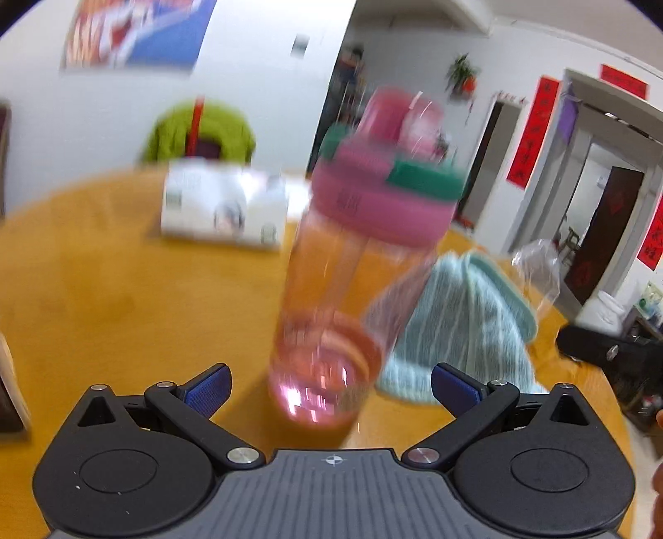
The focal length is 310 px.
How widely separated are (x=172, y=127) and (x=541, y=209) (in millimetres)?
3518

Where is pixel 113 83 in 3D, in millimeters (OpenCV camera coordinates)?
(-982, -916, 856)

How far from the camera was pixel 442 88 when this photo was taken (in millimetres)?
2429

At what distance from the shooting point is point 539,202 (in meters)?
2.77

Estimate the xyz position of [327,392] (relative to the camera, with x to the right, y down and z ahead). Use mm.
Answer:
(-4, 54, 160)

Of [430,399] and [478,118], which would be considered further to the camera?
[478,118]

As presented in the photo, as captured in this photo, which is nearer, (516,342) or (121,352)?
(121,352)

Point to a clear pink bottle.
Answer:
(340,290)

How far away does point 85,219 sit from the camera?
31.7 centimetres

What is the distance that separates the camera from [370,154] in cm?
10.9

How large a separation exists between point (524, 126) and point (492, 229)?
1.00 meters

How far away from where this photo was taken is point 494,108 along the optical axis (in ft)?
7.05

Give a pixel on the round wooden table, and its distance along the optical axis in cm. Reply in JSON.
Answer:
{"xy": [104, 298], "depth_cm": 21.7}

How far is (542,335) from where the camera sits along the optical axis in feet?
1.27

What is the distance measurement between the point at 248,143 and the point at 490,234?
2.18m

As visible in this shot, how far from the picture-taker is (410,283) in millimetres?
138

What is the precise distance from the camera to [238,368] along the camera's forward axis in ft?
0.68

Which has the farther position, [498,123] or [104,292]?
[498,123]

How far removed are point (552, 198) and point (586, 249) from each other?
795 millimetres
